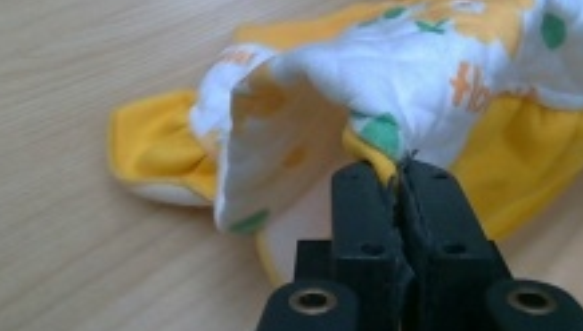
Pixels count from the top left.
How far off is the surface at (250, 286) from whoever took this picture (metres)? Around 0.203 metres.
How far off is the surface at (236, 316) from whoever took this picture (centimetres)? Around 19.7 centimetres.
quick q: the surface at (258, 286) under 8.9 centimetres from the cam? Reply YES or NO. NO.
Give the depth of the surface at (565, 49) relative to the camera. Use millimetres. Around 158 millimetres.
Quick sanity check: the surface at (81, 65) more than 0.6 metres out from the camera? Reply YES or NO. NO.
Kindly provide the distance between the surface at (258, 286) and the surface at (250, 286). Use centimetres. Around 0.3 centimetres.
